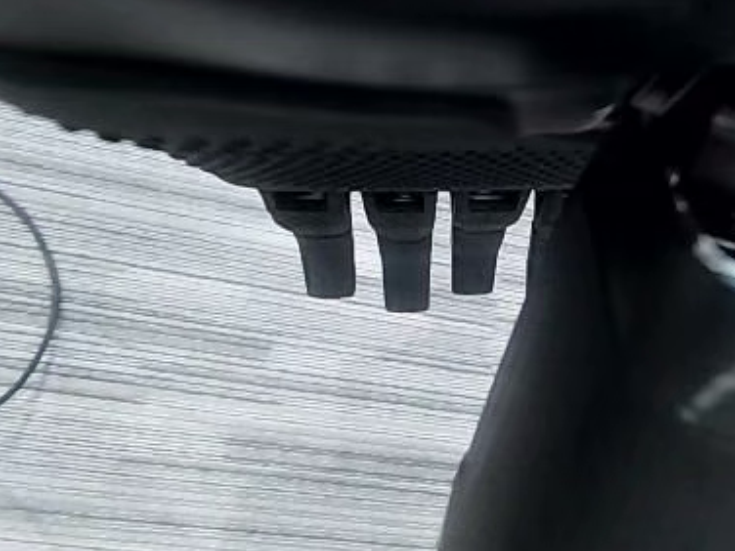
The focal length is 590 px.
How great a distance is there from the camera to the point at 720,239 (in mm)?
65

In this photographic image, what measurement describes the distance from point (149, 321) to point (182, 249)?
0.083 meters

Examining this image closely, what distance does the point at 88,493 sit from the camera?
1.947ft

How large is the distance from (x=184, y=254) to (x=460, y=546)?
24.05 inches

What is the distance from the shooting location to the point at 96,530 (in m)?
0.584

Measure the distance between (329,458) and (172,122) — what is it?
575 mm

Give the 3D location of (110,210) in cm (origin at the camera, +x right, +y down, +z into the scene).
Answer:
(-26.8, -7.1, 68.1)

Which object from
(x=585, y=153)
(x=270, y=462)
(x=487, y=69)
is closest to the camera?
(x=487, y=69)

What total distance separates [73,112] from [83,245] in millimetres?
650

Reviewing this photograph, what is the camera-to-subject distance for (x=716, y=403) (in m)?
0.058

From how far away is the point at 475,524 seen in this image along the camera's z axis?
0.093 meters

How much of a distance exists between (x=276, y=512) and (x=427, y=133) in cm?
58.3

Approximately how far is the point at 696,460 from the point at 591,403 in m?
0.013

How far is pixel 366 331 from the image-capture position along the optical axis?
0.656m

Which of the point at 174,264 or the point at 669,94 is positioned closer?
the point at 669,94

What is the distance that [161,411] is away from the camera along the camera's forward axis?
617 mm

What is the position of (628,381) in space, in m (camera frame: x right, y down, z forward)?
(0.030, 0.012, 0.065)

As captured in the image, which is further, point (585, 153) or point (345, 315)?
point (345, 315)

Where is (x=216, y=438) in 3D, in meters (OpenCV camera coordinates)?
(-0.142, 0.157, 0.612)

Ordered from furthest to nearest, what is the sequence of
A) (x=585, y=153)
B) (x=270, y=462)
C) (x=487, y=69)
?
(x=270, y=462) → (x=585, y=153) → (x=487, y=69)

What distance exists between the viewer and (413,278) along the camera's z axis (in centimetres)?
16.8

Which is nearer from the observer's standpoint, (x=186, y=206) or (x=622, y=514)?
(x=622, y=514)

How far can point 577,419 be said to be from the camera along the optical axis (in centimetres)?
7.1
